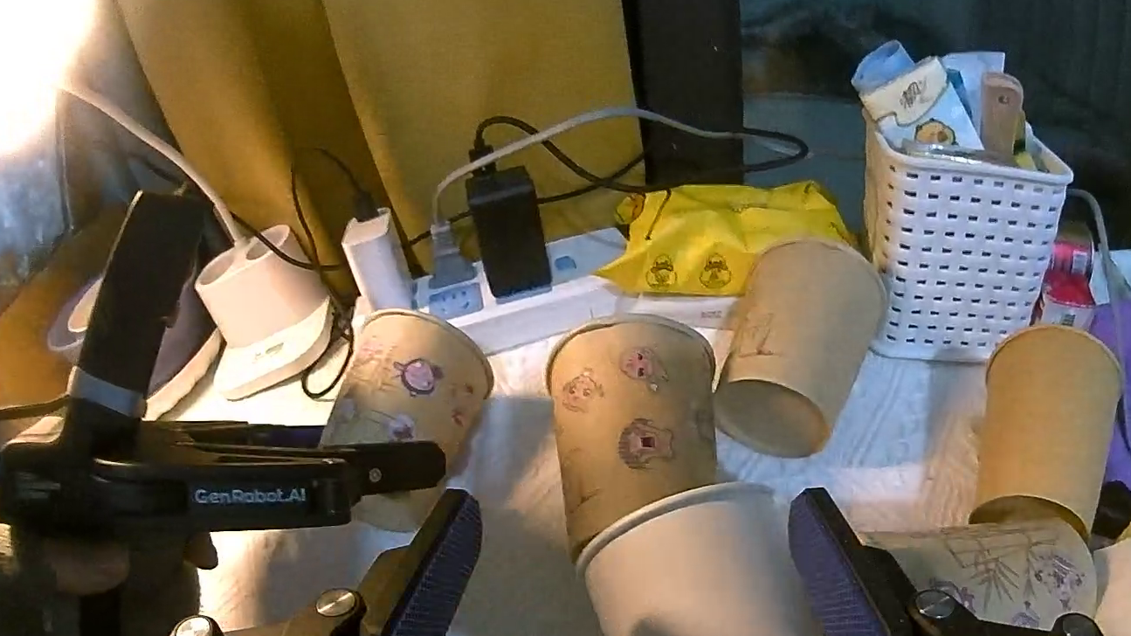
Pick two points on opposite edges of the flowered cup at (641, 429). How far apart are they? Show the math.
Real size ≈ 5.8 cm
Endpoints: (555, 442), (714, 419)
Size in the image = sqrt((714 - 555)^2 + (442 - 419)^2) = 161 px
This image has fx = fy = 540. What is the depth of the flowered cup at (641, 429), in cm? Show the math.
Distance = focal length * real size / size in the image = 540 * 5.8 / 161 = 19.5 cm
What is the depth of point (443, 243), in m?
0.317
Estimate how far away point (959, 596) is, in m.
0.108
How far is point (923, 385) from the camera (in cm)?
25.7
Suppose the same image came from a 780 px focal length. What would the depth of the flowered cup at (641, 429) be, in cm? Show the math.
Distance = focal length * real size / size in the image = 780 * 5.8 / 161 = 28.1 cm
